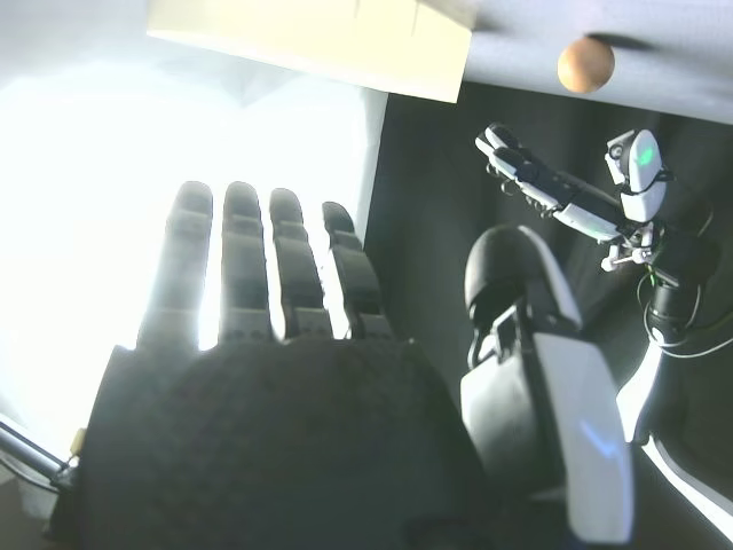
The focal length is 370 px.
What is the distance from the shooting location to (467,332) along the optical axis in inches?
33.60

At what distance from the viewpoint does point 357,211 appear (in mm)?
802

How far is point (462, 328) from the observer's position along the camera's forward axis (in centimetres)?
85.5

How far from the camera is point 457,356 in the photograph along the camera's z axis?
2.861 ft

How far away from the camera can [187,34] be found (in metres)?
0.206

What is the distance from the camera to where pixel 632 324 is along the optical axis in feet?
2.421

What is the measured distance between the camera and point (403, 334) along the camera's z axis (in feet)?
2.928

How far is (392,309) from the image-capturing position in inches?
34.84

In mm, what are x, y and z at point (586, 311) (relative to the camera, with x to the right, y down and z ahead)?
(466, 34, 766)

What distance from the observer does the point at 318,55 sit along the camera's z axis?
232 millimetres
